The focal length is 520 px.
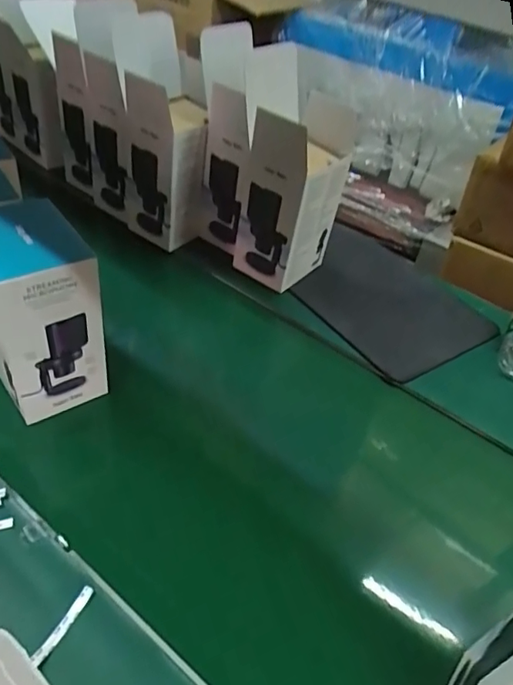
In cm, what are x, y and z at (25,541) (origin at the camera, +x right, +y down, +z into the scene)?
(-25.2, 21.6, 56.9)

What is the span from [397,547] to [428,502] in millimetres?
186

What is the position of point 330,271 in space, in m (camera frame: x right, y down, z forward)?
(0.144, -0.138, 1.015)

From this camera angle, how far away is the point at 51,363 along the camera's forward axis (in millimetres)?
651

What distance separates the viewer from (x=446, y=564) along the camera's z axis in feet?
4.86

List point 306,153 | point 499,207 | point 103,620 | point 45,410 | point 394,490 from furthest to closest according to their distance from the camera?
point 394,490 > point 499,207 > point 306,153 > point 45,410 > point 103,620

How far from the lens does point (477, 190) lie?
1011 mm

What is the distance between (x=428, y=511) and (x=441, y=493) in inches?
3.13

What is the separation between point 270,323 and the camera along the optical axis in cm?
107.3

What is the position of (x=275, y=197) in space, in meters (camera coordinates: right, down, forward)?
(0.031, -0.238, 0.856)

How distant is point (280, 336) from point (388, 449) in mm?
587

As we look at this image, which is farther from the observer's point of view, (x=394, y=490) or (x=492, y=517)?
(x=394, y=490)

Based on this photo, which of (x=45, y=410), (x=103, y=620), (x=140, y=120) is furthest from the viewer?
(x=140, y=120)

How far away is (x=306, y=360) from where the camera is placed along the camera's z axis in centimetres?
116.7

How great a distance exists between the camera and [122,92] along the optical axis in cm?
87.4

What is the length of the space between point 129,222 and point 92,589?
0.73 metres

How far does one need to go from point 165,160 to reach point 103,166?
0.716 feet

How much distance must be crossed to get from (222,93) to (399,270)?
0.47 meters

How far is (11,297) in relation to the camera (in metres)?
0.56

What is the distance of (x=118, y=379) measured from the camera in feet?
2.59

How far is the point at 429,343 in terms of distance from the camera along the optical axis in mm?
1027

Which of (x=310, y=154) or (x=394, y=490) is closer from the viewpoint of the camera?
(x=310, y=154)

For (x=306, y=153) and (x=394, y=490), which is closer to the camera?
(x=306, y=153)
